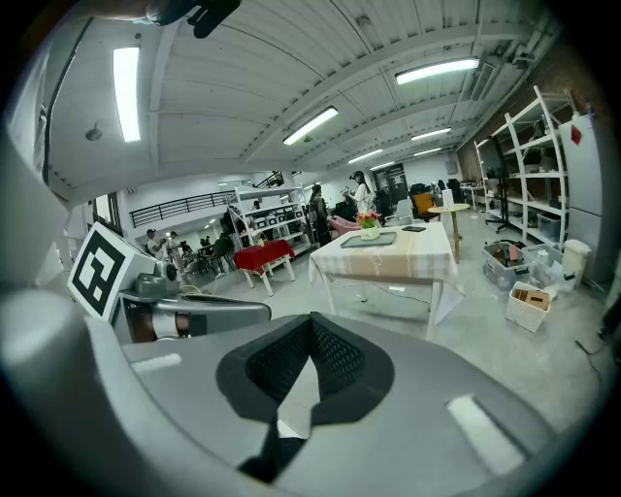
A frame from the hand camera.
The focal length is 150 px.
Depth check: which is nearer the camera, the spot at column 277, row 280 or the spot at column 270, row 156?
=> the spot at column 277, row 280
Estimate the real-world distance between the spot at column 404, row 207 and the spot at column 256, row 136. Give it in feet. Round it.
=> roughly 11 ft
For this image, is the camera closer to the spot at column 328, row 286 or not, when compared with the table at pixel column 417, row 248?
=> no
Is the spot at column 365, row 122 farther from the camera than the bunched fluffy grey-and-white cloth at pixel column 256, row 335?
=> bunched fluffy grey-and-white cloth not found
